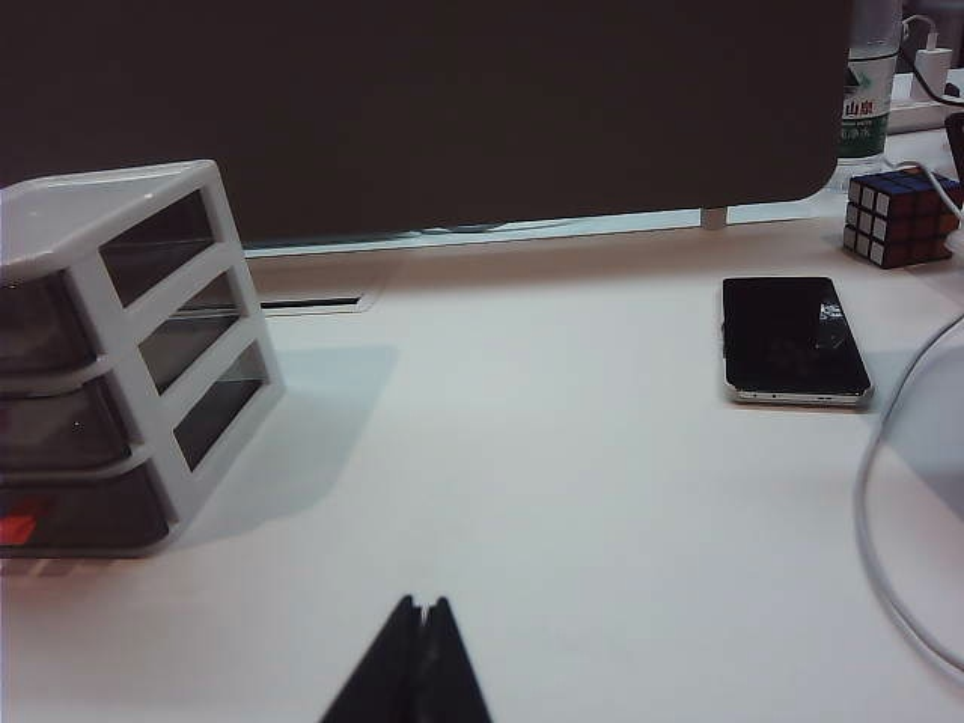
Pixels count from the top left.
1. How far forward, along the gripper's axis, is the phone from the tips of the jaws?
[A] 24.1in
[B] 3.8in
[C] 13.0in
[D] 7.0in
C
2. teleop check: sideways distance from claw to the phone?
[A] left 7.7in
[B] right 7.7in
B
